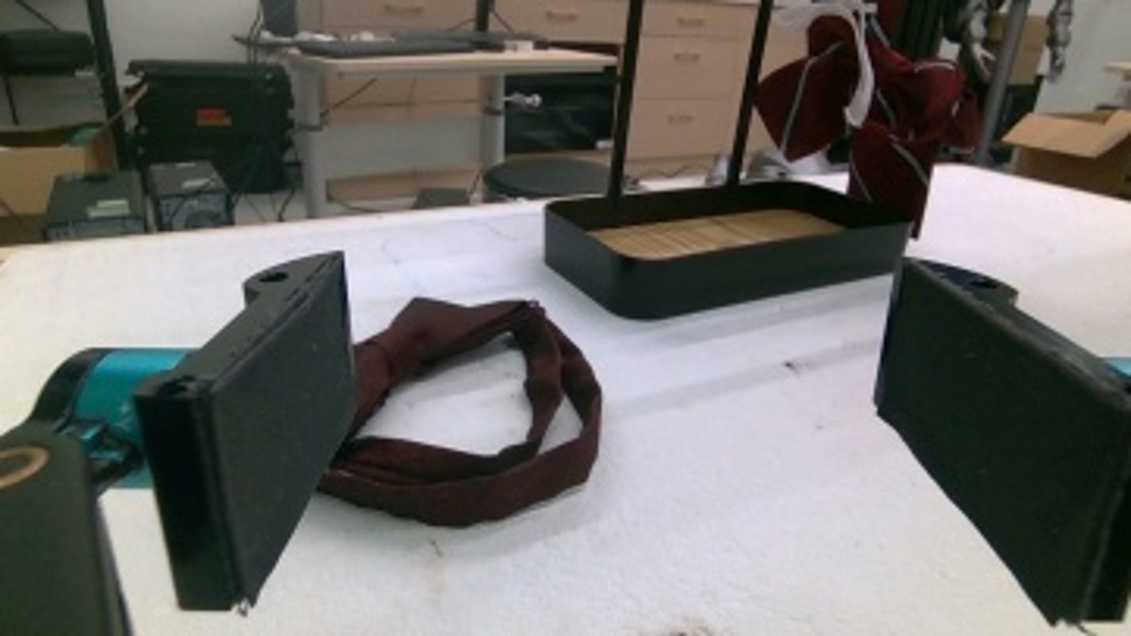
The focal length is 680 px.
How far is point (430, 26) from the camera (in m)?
2.488
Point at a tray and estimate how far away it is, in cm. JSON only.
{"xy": [628, 258], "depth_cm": 30.2}
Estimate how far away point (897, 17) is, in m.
0.385
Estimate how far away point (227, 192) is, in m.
1.558
